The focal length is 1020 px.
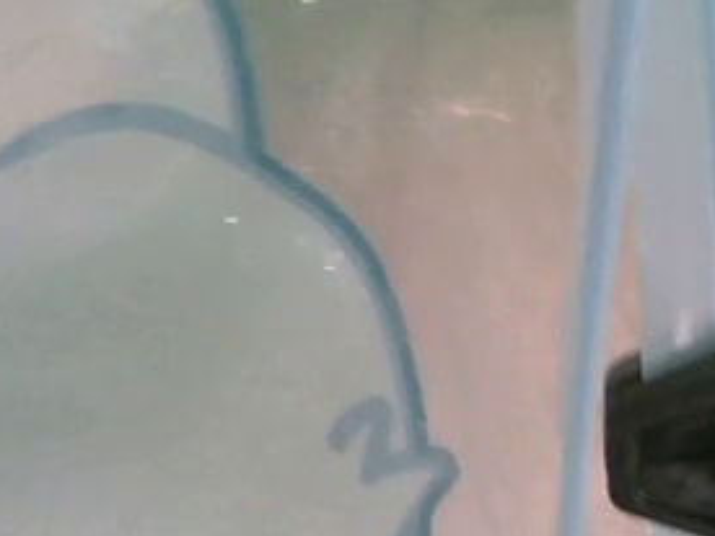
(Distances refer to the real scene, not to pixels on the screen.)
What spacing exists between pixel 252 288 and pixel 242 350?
15mm

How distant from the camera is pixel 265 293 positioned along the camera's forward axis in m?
0.256

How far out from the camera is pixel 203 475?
247 mm

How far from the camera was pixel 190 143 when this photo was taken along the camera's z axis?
252 millimetres

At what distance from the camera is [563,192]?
296 mm

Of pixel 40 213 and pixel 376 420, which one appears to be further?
pixel 376 420

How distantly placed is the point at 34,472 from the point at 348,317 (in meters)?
0.081

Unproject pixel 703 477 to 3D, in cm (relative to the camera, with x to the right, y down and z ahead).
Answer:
(3.9, 2.4, 10.9)

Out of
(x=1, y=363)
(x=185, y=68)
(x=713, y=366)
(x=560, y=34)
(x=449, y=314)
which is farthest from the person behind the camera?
(x=560, y=34)

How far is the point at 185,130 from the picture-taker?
25.2cm

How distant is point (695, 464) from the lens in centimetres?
10.9

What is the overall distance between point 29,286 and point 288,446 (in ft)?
0.230

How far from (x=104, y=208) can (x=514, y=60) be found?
12.2 cm

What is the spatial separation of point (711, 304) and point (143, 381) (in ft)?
0.535

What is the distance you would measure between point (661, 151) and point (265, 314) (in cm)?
16.0

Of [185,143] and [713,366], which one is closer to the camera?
[713,366]

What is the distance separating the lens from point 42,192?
0.238m

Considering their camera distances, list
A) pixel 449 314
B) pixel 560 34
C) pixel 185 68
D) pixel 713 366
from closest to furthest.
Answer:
pixel 713 366 → pixel 185 68 → pixel 449 314 → pixel 560 34

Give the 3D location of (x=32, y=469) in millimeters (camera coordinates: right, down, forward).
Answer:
(-70, 44, 233)

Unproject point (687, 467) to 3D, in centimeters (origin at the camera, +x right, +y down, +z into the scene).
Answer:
(3.7, 2.2, 10.9)

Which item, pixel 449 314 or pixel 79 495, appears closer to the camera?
pixel 79 495

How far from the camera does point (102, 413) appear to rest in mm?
239

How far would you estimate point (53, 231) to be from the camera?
0.238 m
